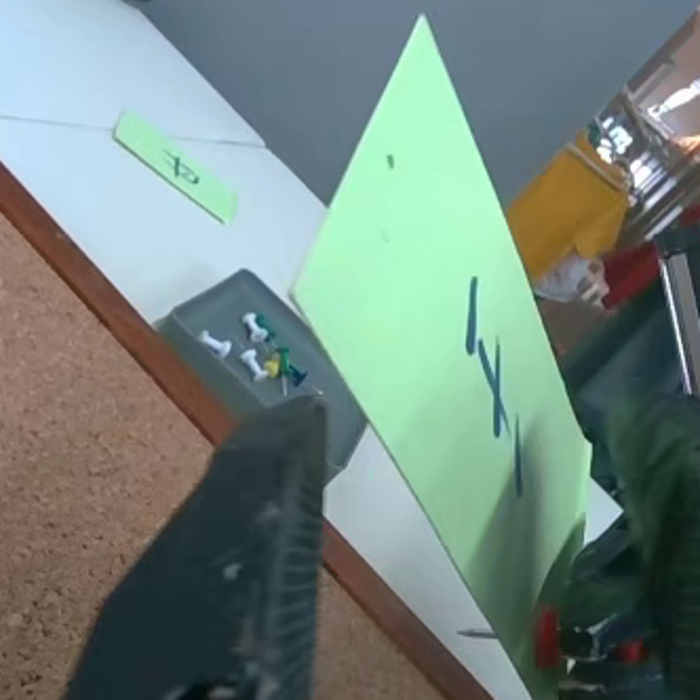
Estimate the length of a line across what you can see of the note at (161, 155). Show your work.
Physical size ~ 7.7 cm
Edge pixels: (120, 121), (233, 213)
Apparent size = sqrt((233 - 120)**2 + (213 - 121)**2) = 146 px
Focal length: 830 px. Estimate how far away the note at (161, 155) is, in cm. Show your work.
Distance from the camera = focal length * physical size / apparent size = 830 * 7.7 / 146 = 43.8 cm
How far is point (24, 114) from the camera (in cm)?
36.2
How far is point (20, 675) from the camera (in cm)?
16.2
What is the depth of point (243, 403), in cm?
32.5
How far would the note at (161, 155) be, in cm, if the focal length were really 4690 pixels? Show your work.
Distance from the camera = focal length * physical size / apparent size = 4690 * 7.7 / 146 = 247.3 cm
